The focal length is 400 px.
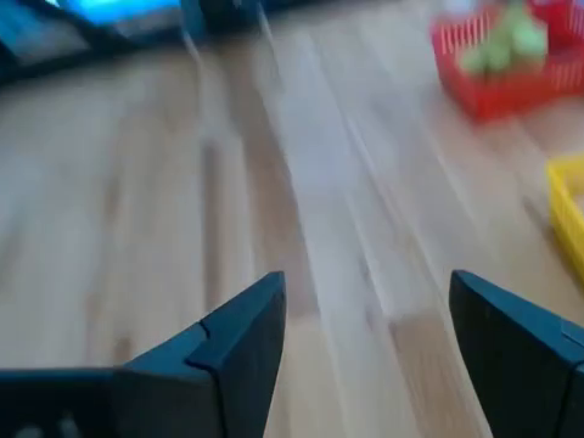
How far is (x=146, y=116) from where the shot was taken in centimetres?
47.8

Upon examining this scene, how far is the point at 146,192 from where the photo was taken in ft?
1.319

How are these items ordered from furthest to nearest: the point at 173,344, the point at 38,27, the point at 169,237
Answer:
the point at 38,27 → the point at 169,237 → the point at 173,344

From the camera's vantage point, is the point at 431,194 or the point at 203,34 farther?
the point at 203,34

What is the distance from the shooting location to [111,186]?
1.377 ft

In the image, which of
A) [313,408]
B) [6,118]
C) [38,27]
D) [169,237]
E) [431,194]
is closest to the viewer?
[313,408]

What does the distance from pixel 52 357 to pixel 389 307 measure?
0.260 metres

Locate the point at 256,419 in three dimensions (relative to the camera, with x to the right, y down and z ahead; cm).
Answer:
(-0.7, 4.0, 8.0)

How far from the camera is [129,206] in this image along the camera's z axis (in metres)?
0.397

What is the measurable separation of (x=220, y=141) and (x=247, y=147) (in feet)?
0.113

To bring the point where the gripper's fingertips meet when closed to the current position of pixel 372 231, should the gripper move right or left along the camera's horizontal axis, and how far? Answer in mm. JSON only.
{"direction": "right", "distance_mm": 44}

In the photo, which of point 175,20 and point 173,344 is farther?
point 175,20

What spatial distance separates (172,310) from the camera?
12.54 inches

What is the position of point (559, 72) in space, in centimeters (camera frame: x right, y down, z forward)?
(23.4, -12.9, 32.2)

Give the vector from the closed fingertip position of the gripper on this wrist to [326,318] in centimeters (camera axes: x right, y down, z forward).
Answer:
(0.4, 5.3, 17.7)

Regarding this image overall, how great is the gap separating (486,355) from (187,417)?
0.063 meters

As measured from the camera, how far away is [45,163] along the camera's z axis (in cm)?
46.8

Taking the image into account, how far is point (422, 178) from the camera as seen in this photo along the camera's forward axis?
33.5 centimetres

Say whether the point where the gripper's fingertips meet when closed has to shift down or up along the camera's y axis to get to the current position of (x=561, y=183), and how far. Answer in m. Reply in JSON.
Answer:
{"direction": "up", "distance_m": 0.042}

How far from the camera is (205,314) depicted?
310mm

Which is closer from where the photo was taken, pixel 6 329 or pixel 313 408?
pixel 313 408

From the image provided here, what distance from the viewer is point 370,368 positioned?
0.258 meters

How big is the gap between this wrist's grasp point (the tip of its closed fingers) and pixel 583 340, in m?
0.053

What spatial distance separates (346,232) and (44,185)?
1.097 feet

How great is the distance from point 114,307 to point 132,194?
0.122m

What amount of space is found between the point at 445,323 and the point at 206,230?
0.700 feet

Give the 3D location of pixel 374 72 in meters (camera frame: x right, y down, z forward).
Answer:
(0.092, -0.163, 0.431)
